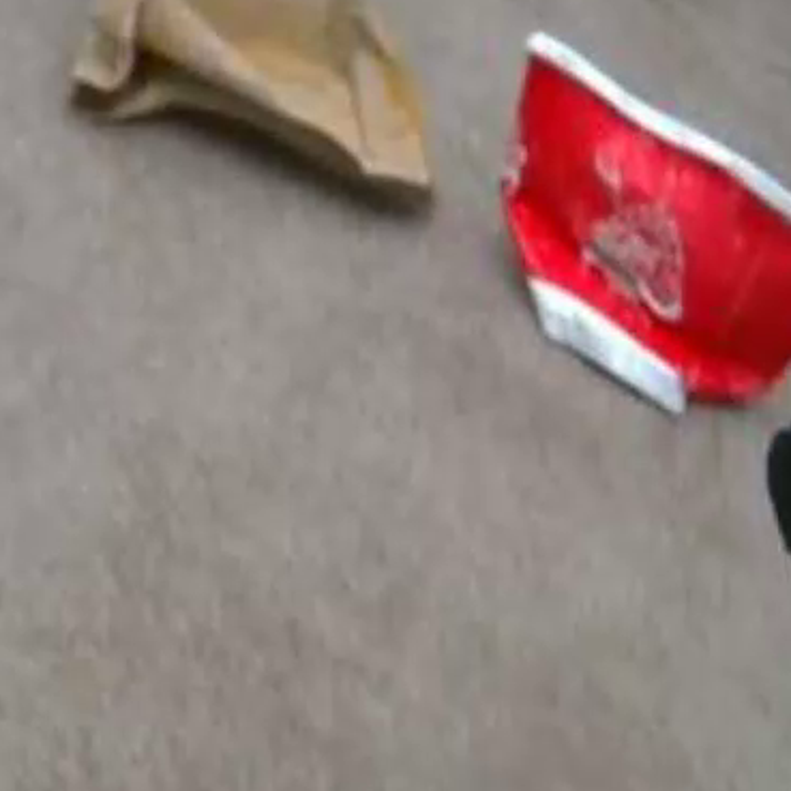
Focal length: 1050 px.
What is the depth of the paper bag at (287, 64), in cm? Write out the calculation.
Physical span ≈ 16.4 cm
Edge pixels: (93, 9), (419, 101)
Span in pixels = √((419 − 93)² + (101 − 9)²) = 339 px
Depth = focal length × physical span / span in pixels = 1050 × 16.4 / 339 = 50.8 cm
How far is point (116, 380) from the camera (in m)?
0.403
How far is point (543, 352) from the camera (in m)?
0.484
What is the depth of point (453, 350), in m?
0.468
